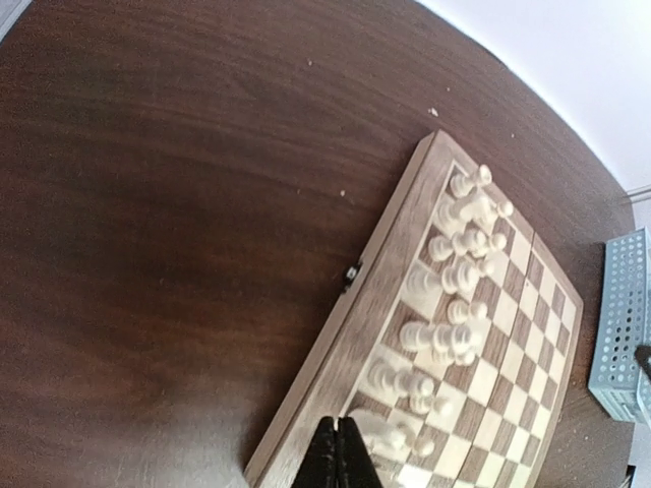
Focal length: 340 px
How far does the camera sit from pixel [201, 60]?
19.8 centimeters
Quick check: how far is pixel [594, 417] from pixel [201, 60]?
65.9 centimeters
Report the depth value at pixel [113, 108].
16.7 centimeters
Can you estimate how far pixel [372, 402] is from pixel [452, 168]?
18.2 centimeters
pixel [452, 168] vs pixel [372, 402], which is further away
pixel [452, 168]
